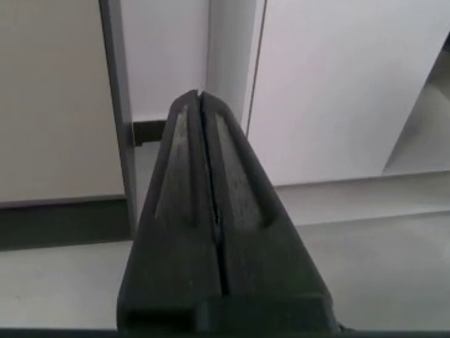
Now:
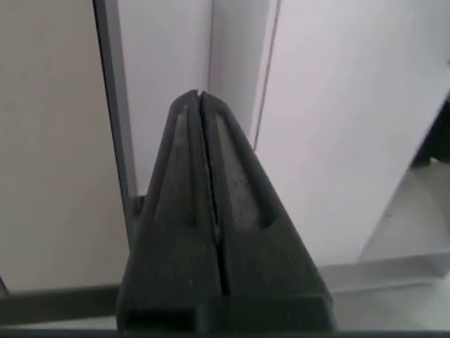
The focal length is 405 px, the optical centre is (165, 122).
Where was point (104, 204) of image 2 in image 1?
[85, 69]
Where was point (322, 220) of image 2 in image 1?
[344, 105]
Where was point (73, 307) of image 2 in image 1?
[57, 234]
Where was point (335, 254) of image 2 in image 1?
[358, 161]
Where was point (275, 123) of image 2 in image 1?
out of view
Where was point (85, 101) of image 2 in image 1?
out of view
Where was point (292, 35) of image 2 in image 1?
out of view
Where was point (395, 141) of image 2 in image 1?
out of view
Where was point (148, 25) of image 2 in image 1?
out of view
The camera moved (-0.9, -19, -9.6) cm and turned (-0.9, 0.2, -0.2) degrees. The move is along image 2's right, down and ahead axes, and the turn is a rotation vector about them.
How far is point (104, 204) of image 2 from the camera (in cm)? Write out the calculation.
Same point in image 1: (85, 69)
Lens distortion: small
Corrected for the turn = (85, 69) rotated by (0.9, -0.2, 0.2) degrees = (84, 62)
Parallax in y = 62 - 204 = -142 px
Pixels from centre = 62 - 122 = -60 px
Depth = (focal length * move down - pixels from centre * move ahead) / parallax = (405 * (-19) - (-60) * (-9.6)) / (-142) = (-7695 - 576) / (-142) = -8271 / (-142) = 58.2 cm
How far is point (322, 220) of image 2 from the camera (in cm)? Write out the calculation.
Same point in image 1: (344, 105)
Lens distortion: small
Corrected for the turn = (344, 105) rotated by (0.9, -0.2, 0.2) degrees = (343, 99)
Parallax in y = 99 - 220 = -121 px
Pixels from centre = 99 - 122 = -23 px
Depth = (focal length * move down - pixels from centre * move ahead) / parallax = (405 * (-19) - (-23) * (-9.6)) / (-121) = (-7695 - 220.8) / (-121) = -7915.8 / (-121) = 65.4 cm
